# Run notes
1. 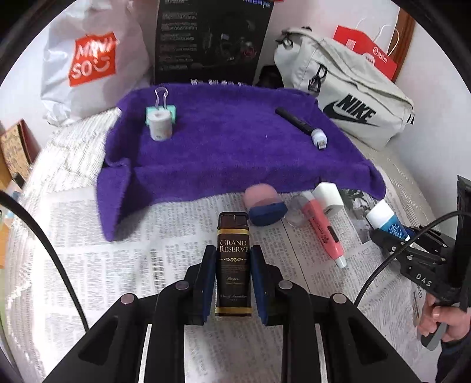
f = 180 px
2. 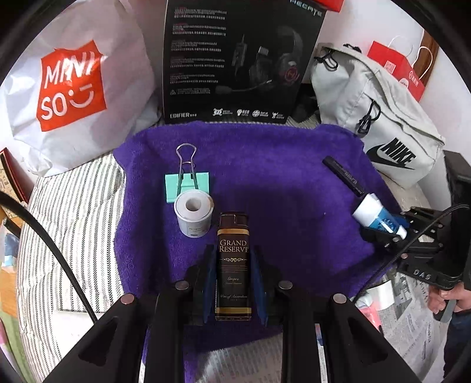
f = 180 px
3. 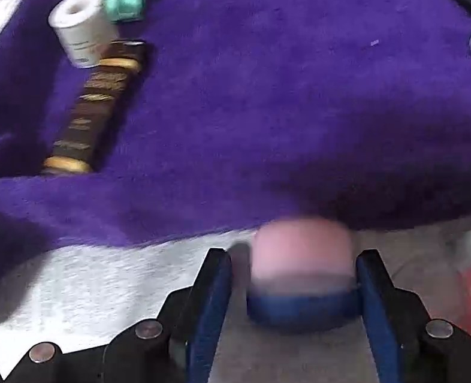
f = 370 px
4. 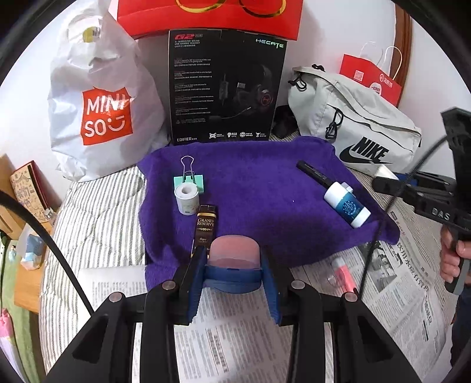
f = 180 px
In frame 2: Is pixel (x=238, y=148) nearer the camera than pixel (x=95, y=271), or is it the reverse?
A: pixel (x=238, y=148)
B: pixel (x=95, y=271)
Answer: B
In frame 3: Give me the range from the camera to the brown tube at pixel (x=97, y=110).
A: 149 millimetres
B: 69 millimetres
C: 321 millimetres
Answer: A
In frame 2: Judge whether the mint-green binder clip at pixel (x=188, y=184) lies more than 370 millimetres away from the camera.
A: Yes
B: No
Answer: B
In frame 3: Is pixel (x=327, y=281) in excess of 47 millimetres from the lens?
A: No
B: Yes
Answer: B
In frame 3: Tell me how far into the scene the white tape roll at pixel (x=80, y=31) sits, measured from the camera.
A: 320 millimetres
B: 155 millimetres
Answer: B
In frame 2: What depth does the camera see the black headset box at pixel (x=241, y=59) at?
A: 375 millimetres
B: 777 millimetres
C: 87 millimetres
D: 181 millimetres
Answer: D
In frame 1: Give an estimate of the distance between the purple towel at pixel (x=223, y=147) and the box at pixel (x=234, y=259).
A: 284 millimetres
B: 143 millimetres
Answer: B
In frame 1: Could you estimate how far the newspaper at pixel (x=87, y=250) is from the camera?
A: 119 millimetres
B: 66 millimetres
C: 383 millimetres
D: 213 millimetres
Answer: A
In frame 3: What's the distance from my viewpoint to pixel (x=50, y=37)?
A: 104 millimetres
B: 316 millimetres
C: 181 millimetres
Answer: C
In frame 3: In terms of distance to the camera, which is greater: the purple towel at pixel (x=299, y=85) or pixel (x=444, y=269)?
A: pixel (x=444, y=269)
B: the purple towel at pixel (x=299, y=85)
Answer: B
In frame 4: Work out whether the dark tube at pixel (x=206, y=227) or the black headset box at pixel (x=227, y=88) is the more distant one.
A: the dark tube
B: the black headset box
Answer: B
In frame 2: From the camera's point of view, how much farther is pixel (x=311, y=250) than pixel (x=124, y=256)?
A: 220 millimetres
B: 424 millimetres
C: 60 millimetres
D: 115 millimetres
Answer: C
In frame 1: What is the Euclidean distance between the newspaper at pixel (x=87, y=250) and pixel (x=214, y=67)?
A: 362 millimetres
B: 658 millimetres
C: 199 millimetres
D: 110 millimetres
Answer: A
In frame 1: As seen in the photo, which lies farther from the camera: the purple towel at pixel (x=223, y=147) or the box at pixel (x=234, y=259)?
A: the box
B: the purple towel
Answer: B
